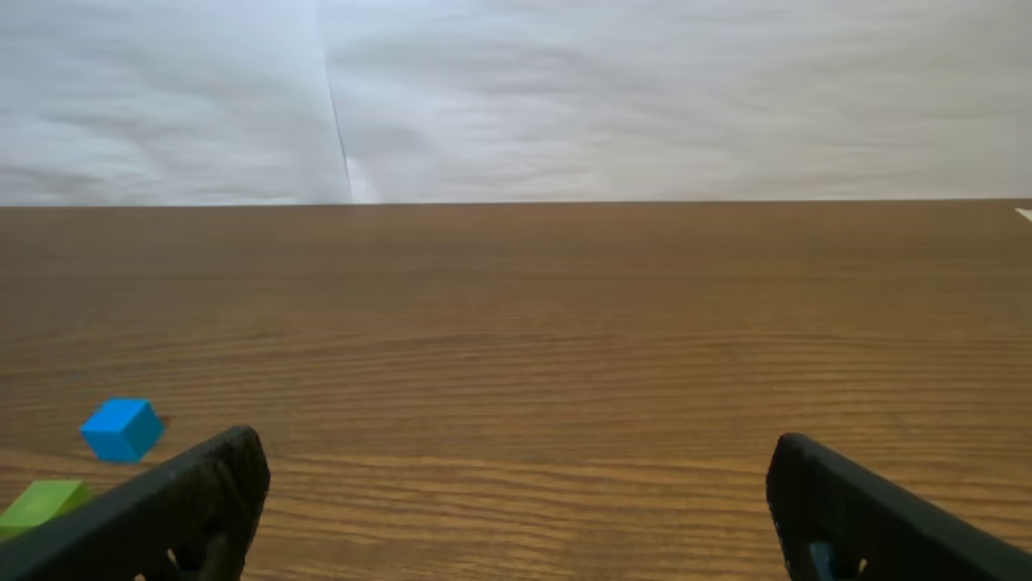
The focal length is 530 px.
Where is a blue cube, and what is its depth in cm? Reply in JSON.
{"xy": [120, 428], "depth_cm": 30.9}
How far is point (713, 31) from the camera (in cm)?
52.3
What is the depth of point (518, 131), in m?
0.59
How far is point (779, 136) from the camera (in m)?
0.58
